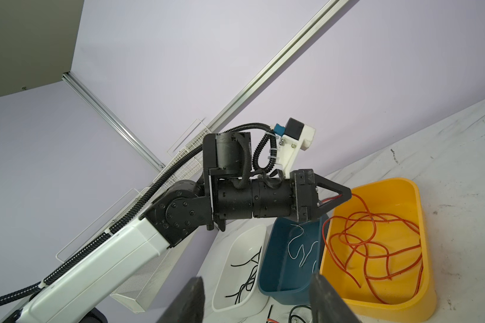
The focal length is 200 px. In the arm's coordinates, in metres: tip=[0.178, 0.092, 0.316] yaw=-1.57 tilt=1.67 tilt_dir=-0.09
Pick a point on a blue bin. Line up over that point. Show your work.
Blue bin: pixel (281, 295)
Going straight down, the gripper lands: below the image
Gap right in the image ~ -0.136 m
Gap up in the image ~ 0.225 m
Image right, in the arm's axes = (cos(yaw), sin(yaw)) = (cos(-1.57), sin(-1.57)) = (0.001, -1.000)
Image up, in the arm's axes = (-sin(yaw), cos(yaw)) = (1.000, 0.001)
Move = gap right * image right + gap up * image up = -0.136 * (0.001, -1.000) + 0.225 * (1.000, 0.001) = (0.225, 0.136) m
Target = tip + move = (0.178, 0.092) + (0.225, 0.136) = (0.403, 0.228) m
Length of the move = sqrt(0.225**2 + 0.136**2) = 0.263 m
Lined up already (within 0.02 m)? 0.263 >= 0.02, so no
